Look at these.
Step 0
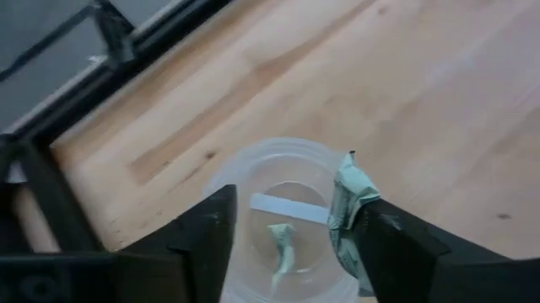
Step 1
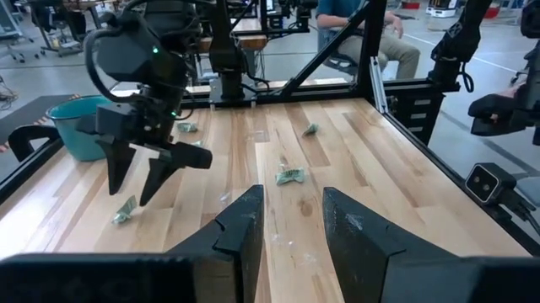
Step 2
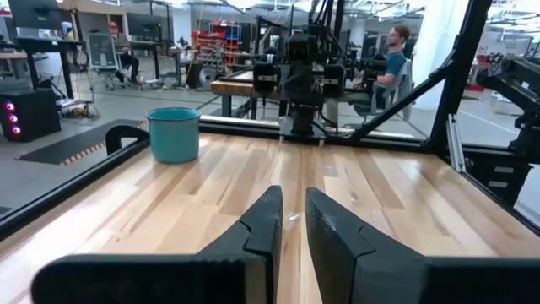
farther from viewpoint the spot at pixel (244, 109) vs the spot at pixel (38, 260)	spot at pixel (244, 109)
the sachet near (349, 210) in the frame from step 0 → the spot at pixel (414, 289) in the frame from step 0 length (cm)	3.8
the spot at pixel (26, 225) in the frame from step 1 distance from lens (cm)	39.0
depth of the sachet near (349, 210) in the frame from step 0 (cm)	10.2
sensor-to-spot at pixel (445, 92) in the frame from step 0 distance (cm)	22.0
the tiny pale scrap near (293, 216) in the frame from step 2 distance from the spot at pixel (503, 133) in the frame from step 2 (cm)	420.7
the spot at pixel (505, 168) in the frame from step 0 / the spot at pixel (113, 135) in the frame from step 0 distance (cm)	32.9
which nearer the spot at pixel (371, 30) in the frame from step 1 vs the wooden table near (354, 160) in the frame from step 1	wooden table near (354, 160) in the frame from step 1
